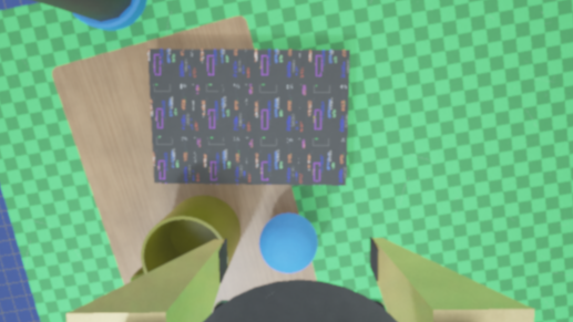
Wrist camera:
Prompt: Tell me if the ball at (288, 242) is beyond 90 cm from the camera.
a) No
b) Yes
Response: a) No

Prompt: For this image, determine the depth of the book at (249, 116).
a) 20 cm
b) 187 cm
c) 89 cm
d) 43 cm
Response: d) 43 cm

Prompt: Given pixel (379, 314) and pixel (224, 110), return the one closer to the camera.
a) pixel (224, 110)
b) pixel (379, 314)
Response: b) pixel (379, 314)

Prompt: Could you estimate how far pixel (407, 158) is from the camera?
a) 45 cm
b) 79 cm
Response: a) 45 cm

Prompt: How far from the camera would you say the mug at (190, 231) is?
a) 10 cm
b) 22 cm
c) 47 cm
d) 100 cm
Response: c) 47 cm

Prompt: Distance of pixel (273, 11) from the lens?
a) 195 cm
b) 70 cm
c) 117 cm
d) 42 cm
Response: d) 42 cm

